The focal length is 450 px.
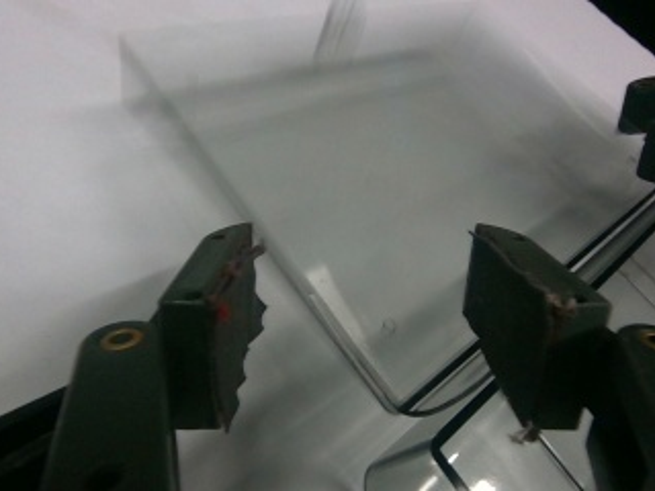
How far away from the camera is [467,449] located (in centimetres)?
13.1

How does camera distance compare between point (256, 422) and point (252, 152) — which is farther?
point (252, 152)

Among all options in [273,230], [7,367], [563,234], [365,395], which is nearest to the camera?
[7,367]

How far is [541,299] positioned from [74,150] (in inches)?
5.61

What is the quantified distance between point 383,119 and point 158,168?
10.7cm

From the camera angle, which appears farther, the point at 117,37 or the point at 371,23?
the point at 371,23

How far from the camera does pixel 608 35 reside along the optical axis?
1.257 feet

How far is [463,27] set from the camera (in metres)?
0.292

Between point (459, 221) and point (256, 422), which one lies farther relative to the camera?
point (459, 221)

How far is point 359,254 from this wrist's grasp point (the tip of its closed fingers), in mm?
46

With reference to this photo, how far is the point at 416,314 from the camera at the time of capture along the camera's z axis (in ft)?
0.504

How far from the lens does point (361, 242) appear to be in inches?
6.40

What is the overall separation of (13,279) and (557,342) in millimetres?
128

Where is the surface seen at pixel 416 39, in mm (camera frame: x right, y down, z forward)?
(52, -121, 262)

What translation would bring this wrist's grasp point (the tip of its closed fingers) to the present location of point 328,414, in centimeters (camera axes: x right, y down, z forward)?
(-0.8, 4.0, 1.1)

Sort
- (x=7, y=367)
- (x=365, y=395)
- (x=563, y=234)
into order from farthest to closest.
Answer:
1. (x=563, y=234)
2. (x=365, y=395)
3. (x=7, y=367)

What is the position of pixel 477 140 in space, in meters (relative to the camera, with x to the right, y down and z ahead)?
(0.076, -0.053, 0.225)

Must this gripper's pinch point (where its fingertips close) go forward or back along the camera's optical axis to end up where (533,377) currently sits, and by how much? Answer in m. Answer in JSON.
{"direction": "back", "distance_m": 0.040}

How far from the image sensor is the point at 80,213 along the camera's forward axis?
5.18 inches

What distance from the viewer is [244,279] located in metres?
0.087

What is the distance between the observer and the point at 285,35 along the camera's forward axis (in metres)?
0.218

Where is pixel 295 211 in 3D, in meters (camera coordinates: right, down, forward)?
(-0.012, -0.012, 0.160)

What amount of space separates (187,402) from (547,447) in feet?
0.394

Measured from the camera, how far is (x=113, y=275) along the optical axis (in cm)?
12.5

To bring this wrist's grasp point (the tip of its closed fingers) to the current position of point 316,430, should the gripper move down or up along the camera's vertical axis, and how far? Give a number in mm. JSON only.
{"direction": "down", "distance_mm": 43}

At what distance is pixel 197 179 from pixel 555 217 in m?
0.164

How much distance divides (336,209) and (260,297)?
4.9 centimetres
